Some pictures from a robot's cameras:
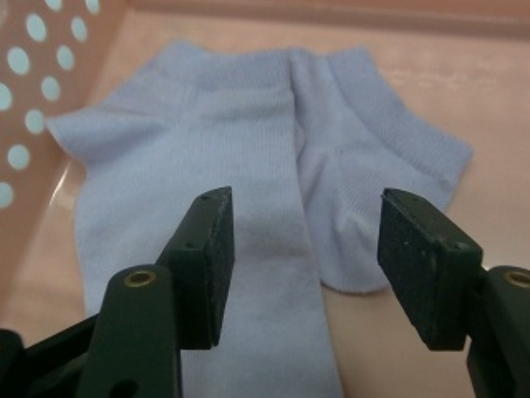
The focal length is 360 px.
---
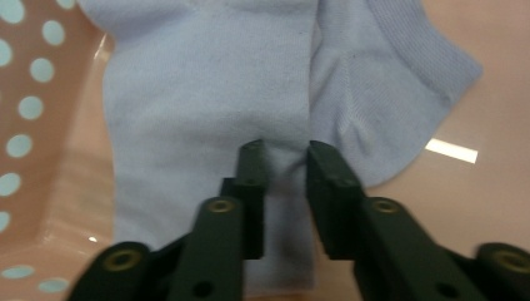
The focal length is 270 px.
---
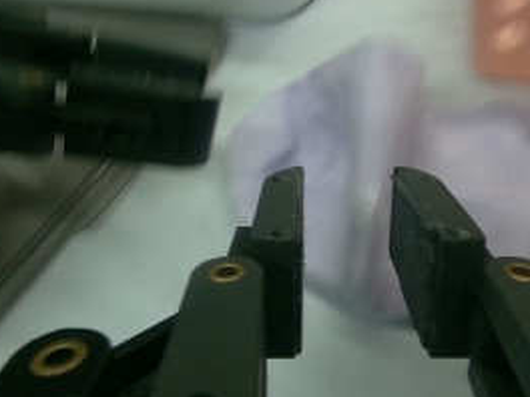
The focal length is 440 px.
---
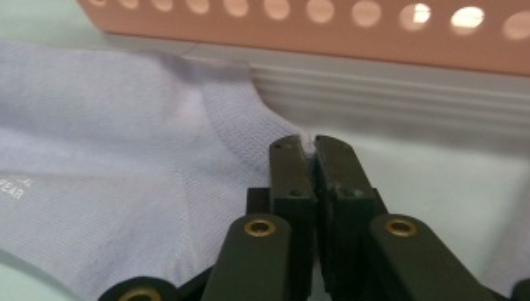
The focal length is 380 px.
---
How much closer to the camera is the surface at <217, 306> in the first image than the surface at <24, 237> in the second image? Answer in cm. 3.8 cm.
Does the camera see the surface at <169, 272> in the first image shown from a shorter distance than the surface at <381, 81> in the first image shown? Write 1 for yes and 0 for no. 1
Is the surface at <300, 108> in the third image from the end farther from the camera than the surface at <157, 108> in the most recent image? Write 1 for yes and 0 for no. 0
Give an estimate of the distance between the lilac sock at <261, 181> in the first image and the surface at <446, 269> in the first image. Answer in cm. 6.9 cm.
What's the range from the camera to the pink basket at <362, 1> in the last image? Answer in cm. 11.5 cm.
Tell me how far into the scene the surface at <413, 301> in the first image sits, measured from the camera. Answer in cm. 7.8 cm.
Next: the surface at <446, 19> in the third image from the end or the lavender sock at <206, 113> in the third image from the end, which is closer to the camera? The lavender sock at <206, 113> in the third image from the end.
